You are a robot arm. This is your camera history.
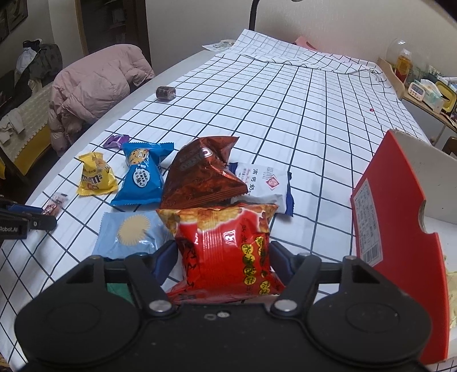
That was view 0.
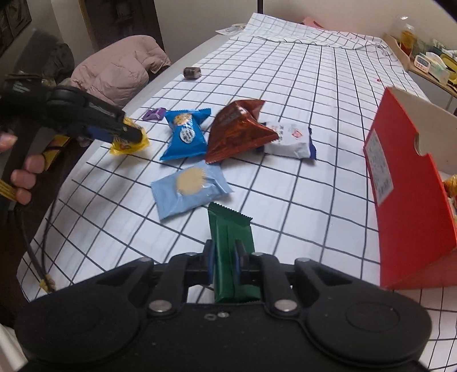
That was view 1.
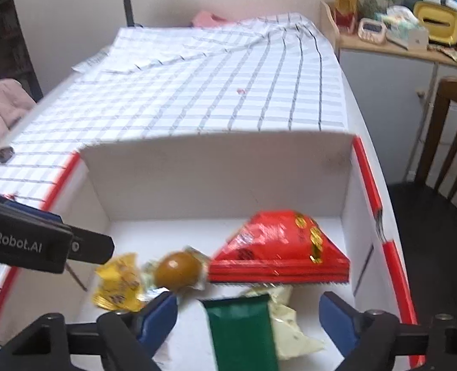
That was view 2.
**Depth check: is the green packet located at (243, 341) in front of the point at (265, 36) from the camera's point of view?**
Yep

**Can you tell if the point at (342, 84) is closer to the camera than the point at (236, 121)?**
Nope

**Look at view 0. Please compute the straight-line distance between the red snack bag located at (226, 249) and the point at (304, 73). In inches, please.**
Looks like 24.9 inches.

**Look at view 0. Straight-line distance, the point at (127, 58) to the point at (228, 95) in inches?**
~31.1 inches

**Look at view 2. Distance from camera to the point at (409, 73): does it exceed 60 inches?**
Nope

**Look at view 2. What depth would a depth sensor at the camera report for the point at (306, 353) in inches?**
Its depth is about 7.6 inches.

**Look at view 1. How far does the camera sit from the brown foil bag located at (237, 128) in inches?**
The depth is 9.5 inches.

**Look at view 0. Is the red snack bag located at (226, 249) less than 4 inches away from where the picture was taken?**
Nope

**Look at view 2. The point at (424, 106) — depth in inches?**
Around 31.1 inches.

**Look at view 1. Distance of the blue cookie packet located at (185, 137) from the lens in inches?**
The camera is 10.3 inches from the blue cookie packet located at (185, 137).

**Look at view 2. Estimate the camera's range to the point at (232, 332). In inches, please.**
Looks like 7.8 inches.

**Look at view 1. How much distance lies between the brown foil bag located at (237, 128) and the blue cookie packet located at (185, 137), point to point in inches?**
Around 2.6 inches, point to point.

